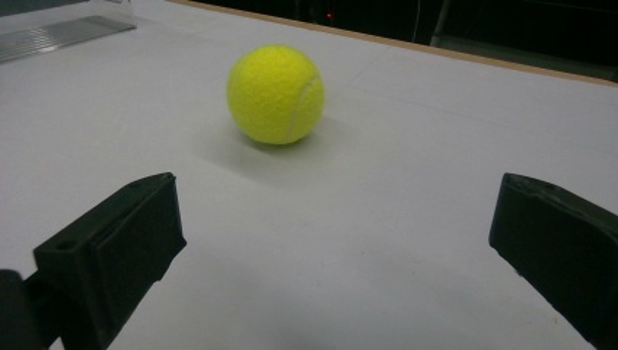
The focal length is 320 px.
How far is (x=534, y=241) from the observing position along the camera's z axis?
77 millimetres

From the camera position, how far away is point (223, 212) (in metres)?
0.18

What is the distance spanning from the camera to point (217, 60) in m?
0.35

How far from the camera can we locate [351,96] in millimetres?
299

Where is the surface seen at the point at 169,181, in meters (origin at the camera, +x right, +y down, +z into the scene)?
(-0.036, 0.002, 0.081)

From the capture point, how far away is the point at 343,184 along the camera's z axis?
203 millimetres

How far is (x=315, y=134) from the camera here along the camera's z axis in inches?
9.66

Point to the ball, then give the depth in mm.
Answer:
(274,95), 189 mm

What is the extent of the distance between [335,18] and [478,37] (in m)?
0.76

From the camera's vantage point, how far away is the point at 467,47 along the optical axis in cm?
136.7

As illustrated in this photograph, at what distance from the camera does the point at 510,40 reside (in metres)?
1.26

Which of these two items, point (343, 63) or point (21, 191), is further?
point (343, 63)

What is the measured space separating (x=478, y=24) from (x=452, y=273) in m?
1.47

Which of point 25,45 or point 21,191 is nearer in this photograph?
point 21,191

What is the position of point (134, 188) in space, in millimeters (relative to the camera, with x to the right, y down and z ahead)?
(-42, 3, 77)

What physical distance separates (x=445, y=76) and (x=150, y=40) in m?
0.36

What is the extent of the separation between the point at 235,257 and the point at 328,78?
230 millimetres
